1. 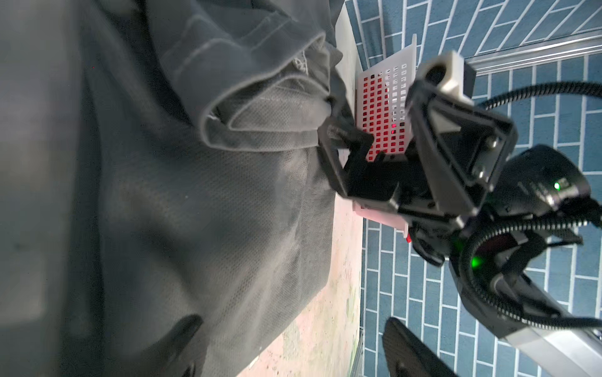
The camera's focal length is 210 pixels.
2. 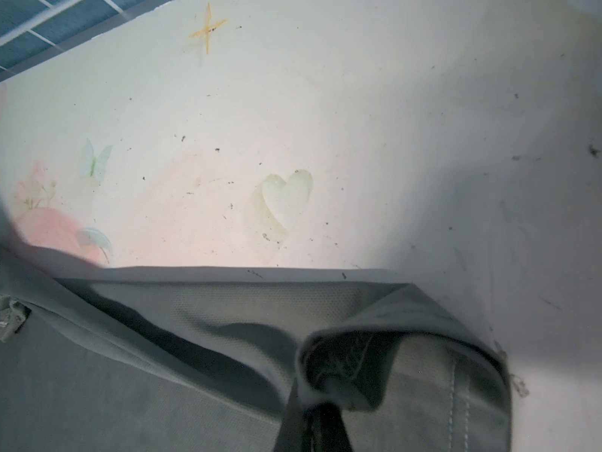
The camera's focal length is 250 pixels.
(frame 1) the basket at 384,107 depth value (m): 0.421
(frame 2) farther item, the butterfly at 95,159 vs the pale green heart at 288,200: butterfly
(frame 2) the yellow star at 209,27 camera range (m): 0.189
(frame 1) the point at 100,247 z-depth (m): 0.068
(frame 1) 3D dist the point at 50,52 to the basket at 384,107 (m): 0.463
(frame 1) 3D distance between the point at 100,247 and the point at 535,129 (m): 0.865
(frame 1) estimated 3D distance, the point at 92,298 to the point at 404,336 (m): 0.106
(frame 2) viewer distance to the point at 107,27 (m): 0.241
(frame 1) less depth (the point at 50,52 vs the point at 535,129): point at 50,52
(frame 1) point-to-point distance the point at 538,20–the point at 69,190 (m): 0.785
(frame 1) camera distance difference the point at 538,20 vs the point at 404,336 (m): 0.372
